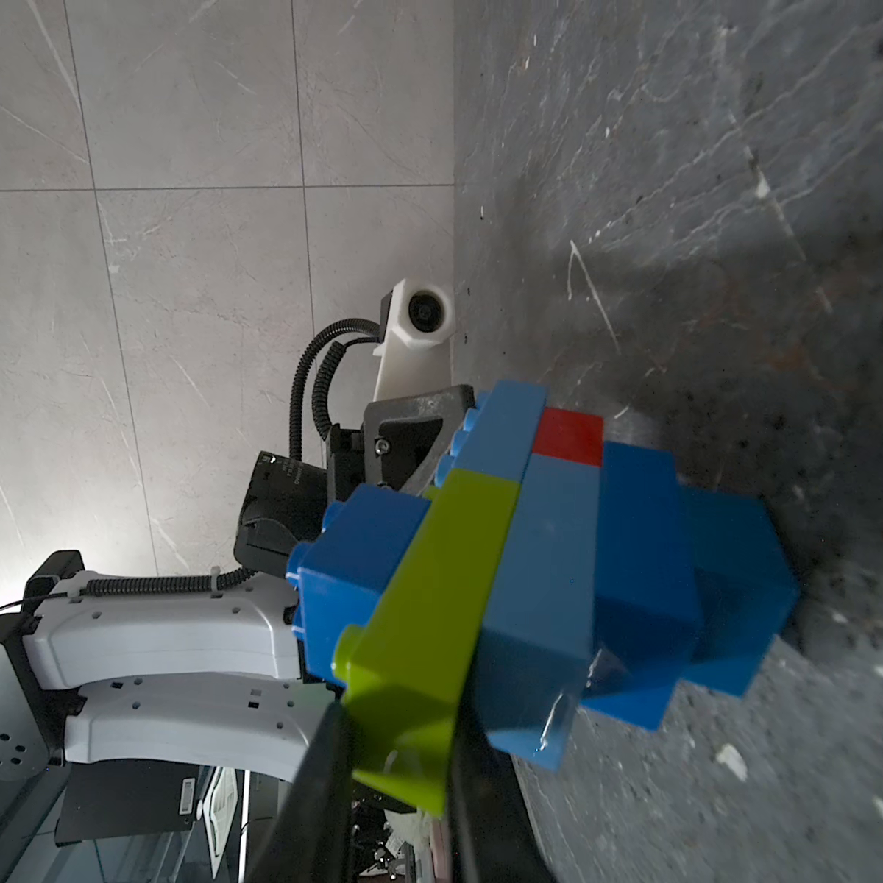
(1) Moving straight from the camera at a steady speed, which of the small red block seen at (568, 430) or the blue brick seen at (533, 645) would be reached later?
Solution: the small red block
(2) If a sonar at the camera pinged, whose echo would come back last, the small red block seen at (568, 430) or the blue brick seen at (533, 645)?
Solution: the small red block
